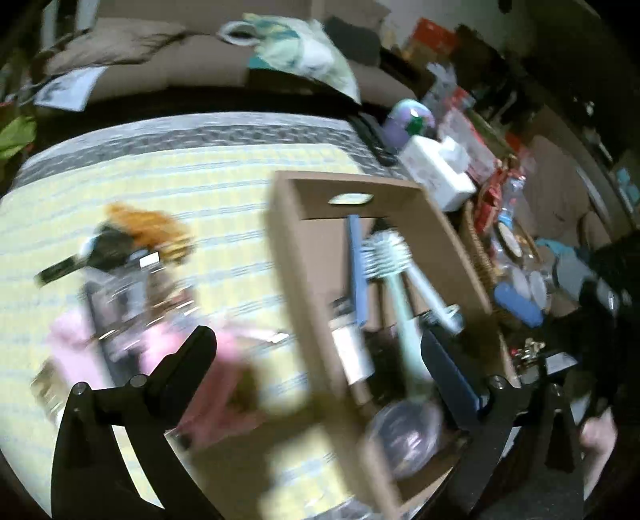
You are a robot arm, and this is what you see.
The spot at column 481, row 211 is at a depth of 0.439m.
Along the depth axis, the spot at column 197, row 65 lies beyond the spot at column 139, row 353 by 0.435m.
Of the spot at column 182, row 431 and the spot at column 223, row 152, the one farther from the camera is the spot at column 223, row 152.
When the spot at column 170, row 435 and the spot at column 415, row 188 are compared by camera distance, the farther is the spot at column 415, row 188.
